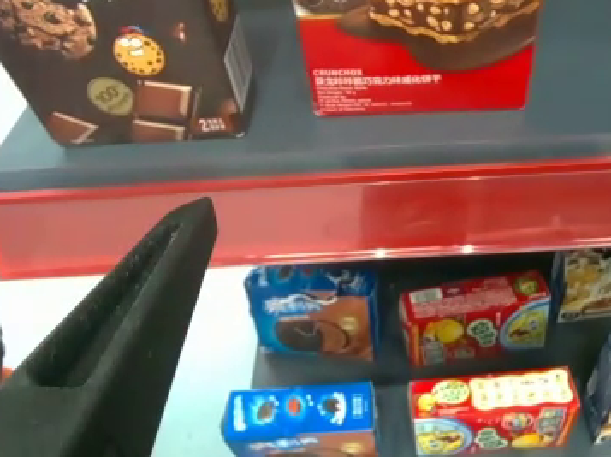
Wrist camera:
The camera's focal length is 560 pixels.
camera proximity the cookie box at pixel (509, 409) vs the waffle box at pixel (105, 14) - The waffle box
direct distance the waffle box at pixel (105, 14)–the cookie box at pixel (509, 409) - 36.7 centimeters
